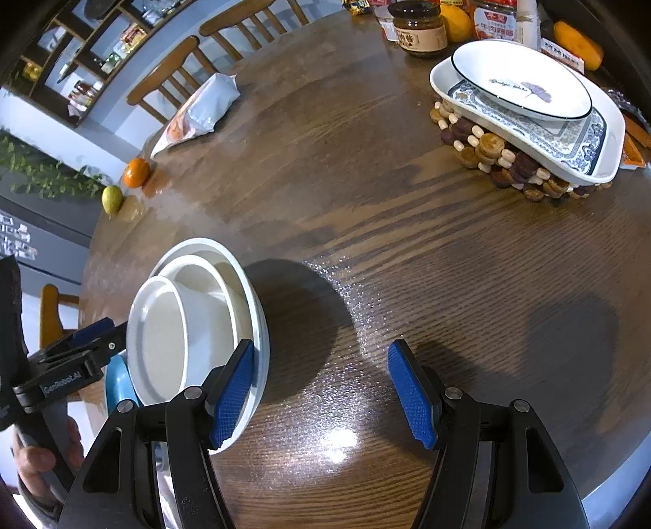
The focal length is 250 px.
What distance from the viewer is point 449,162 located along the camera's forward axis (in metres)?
0.152

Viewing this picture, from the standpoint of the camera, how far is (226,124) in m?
0.289

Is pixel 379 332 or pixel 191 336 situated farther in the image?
pixel 379 332

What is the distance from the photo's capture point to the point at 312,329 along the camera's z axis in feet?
0.534

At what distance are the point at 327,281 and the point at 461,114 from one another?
151 mm

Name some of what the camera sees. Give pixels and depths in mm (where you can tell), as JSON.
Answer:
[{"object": "round white plate", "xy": [520, 76]}, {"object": "patterned rectangular plate", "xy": [586, 134]}, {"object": "beaded trivet", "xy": [489, 150], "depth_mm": 115}]

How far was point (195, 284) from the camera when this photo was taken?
6.02 inches

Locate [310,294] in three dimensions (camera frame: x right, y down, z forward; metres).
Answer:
(-0.009, 0.011, 0.169)

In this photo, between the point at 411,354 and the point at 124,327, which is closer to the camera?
the point at 411,354

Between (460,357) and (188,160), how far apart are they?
0.403m

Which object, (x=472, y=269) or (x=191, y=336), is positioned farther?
(x=472, y=269)

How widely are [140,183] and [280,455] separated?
49.1cm

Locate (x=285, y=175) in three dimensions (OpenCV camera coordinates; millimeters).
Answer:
(-33, -91, 209)

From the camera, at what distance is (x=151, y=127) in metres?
1.001

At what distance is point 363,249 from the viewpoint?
0.163m

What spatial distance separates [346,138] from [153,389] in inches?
9.70

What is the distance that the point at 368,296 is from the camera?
0.503ft

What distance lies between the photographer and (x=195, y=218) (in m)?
0.251
